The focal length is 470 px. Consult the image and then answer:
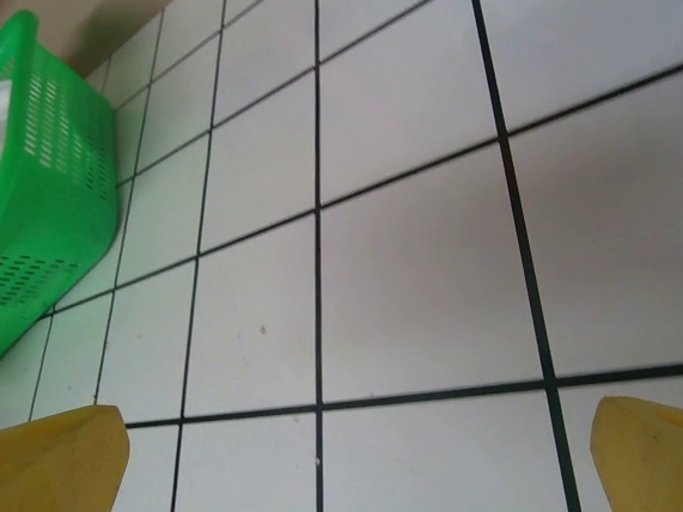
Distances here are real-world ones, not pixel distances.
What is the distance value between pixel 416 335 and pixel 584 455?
72 mm

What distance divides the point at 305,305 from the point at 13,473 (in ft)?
0.559

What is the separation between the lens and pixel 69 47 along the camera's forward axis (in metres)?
0.527

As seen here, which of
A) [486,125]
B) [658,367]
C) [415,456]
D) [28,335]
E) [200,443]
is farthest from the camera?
[28,335]

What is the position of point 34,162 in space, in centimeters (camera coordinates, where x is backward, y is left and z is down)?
(-32.2, 21.0, -6.4)

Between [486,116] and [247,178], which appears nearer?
[486,116]

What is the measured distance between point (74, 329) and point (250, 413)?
221 millimetres

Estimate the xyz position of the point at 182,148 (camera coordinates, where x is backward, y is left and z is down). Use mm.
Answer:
(-360, 121, -82)

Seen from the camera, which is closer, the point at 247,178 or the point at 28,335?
the point at 247,178

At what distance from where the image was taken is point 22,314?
0.398m

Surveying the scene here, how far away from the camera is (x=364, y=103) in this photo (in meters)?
0.253

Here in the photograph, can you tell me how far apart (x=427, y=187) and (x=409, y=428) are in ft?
0.336

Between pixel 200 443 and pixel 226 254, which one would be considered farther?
pixel 226 254

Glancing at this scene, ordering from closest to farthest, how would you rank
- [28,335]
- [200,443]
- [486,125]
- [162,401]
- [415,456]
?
[415,456]
[486,125]
[200,443]
[162,401]
[28,335]

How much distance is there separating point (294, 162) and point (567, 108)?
0.482 ft

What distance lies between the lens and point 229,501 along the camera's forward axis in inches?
8.90

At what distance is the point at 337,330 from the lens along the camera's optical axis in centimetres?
21.8

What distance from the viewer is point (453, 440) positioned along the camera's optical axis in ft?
0.559

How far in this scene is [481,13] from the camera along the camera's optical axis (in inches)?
8.75

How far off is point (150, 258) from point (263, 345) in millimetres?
143

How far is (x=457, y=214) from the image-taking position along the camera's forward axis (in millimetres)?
198

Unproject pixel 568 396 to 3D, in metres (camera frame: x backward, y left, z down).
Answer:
(-0.152, -0.074, 0.046)

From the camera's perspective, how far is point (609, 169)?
16.6cm
